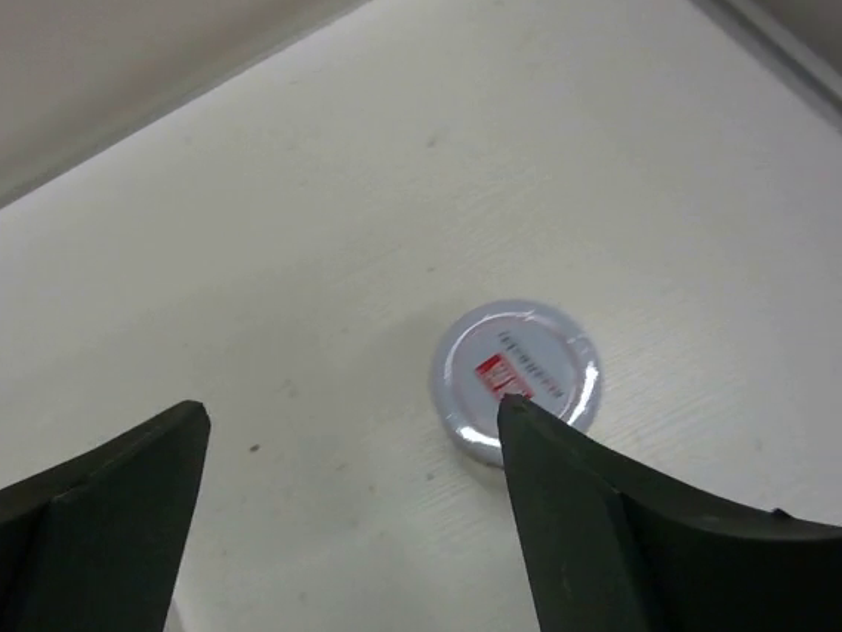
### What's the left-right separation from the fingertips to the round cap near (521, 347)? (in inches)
It comes to 2.4 inches to the right.

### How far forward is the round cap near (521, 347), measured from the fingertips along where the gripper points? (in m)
Close to 0.053 meters.

